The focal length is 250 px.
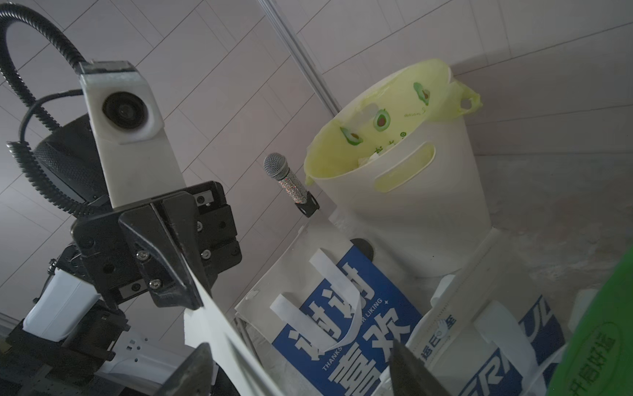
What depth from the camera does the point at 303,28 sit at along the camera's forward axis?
2.380 feet

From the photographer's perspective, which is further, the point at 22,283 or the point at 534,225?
the point at 22,283

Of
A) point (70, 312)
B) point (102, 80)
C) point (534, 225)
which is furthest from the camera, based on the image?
point (534, 225)

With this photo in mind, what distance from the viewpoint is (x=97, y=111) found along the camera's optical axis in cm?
14.5

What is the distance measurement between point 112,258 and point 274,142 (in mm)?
682

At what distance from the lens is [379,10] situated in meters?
0.549

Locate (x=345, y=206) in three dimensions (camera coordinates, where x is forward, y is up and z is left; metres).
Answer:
(0.432, -0.016, -0.049)

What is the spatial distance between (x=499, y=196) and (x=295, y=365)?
0.512 metres

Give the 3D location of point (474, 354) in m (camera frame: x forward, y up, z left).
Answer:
(0.218, -0.129, -0.138)

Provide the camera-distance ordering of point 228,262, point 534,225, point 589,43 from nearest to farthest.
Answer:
point 228,262, point 589,43, point 534,225

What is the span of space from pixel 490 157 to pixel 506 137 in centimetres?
6.6

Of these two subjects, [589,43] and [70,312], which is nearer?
[70,312]

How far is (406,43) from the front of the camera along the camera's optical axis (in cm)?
56.0

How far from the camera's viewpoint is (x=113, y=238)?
0.164 meters

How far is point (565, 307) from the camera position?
365mm

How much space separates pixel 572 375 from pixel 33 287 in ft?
3.118

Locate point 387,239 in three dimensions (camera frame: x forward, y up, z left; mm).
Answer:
(457, -74, -128)

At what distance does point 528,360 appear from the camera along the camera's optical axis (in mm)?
213

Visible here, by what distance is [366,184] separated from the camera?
0.366 metres

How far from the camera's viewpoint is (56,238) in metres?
0.564

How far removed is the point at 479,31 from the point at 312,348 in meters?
0.573

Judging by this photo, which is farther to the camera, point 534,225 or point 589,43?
point 534,225

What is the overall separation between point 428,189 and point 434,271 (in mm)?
199
